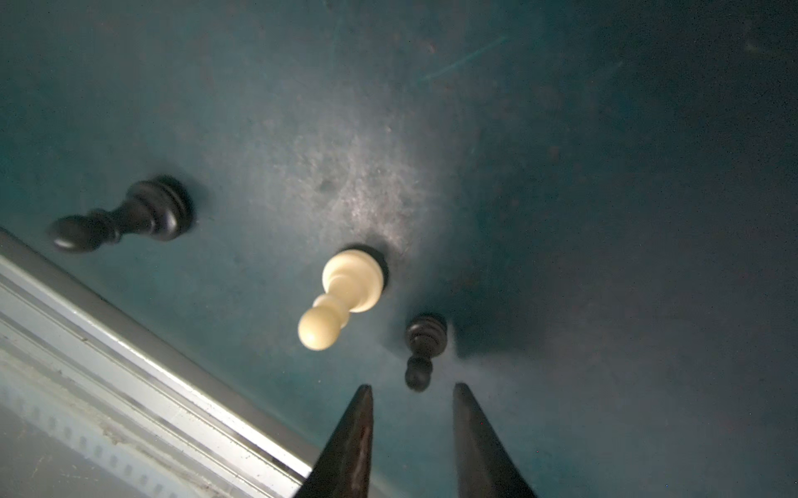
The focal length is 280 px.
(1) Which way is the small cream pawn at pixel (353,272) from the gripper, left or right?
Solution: Left.
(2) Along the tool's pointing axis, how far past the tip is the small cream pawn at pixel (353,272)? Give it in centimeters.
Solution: That'd be 1.7 cm.
